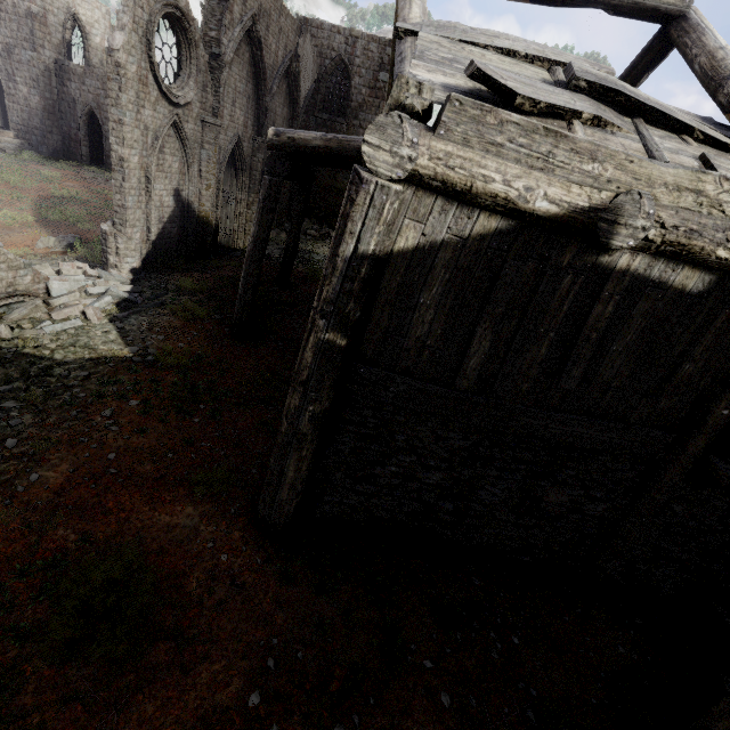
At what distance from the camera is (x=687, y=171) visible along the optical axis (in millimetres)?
3645

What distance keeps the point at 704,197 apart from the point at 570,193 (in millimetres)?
1411

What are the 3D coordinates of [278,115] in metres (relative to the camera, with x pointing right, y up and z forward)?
(-4.17, 12.06, 17.66)

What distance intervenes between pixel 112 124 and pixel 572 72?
10752 millimetres

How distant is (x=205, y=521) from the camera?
508cm

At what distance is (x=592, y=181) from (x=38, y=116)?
36780 mm

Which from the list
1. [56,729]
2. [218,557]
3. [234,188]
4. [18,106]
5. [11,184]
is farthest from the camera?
[18,106]

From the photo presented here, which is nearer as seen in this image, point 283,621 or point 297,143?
point 283,621

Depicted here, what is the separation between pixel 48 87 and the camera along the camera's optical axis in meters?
25.2

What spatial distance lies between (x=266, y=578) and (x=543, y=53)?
299 inches

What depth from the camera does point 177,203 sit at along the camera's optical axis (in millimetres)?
12492

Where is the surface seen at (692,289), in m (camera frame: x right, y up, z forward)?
(3.68, 0.85, 4.10)

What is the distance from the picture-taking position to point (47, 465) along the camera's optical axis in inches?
204

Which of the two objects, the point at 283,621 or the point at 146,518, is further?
the point at 146,518

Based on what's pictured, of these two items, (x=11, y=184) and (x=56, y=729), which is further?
(x=11, y=184)

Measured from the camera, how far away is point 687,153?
13.3 ft

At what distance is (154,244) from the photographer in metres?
12.0

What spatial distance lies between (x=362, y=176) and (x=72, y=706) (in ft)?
18.4

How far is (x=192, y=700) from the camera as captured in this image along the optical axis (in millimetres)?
3559

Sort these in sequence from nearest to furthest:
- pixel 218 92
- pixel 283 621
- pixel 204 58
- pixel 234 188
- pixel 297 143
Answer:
pixel 283 621, pixel 297 143, pixel 204 58, pixel 218 92, pixel 234 188

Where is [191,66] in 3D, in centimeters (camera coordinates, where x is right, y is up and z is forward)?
(-531, 910, 1113)

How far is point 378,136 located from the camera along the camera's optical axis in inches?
138

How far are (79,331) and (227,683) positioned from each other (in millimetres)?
7514
